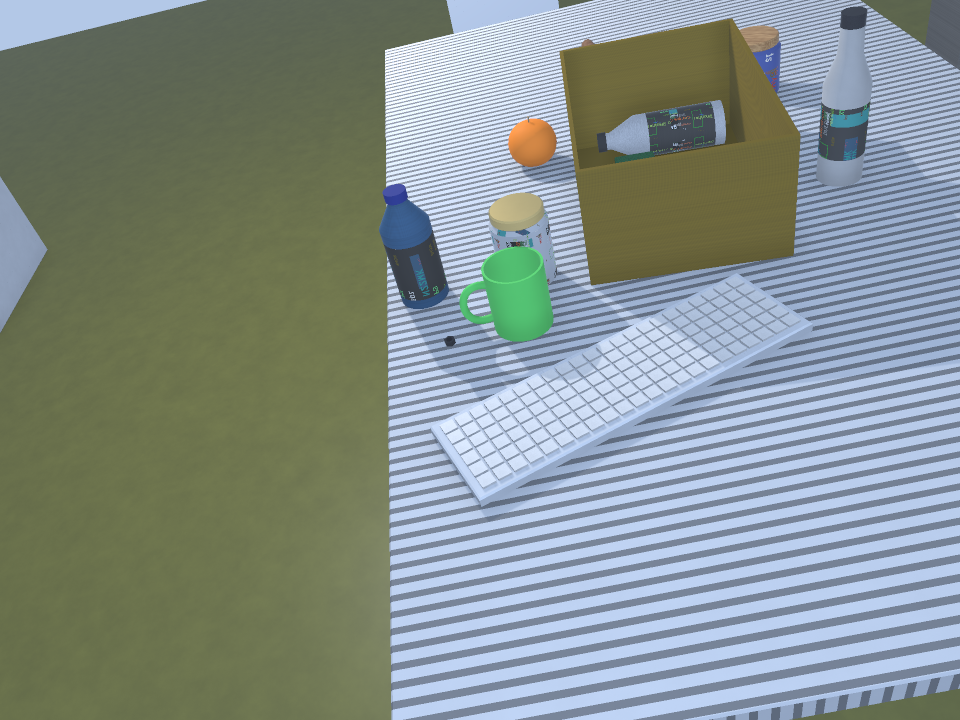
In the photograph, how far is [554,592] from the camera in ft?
2.51

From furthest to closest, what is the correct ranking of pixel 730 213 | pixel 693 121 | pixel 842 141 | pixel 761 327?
pixel 693 121 > pixel 842 141 > pixel 730 213 > pixel 761 327

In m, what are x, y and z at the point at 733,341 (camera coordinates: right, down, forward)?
(0.289, -0.021, 0.942)

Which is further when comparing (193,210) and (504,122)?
(193,210)

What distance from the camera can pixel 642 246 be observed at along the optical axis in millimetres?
1056

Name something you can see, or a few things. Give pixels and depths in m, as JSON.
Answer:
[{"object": "bottle", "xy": [845, 105], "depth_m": 1.076}, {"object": "mug", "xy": [515, 300], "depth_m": 0.998}]

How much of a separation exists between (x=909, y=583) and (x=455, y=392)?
0.51m

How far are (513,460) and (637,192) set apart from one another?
1.217ft

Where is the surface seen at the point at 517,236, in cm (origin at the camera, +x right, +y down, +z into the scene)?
(4.7, -15.6, 104.7)

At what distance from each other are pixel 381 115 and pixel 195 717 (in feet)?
8.18

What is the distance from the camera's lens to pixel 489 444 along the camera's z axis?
89.7 centimetres

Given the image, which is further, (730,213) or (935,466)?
(730,213)

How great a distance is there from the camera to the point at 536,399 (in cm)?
93.4

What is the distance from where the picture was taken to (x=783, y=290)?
101.5 centimetres

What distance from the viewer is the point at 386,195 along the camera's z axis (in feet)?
3.43

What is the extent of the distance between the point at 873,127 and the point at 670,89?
1.013 feet

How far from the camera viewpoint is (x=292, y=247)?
2732 millimetres

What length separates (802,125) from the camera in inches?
51.03
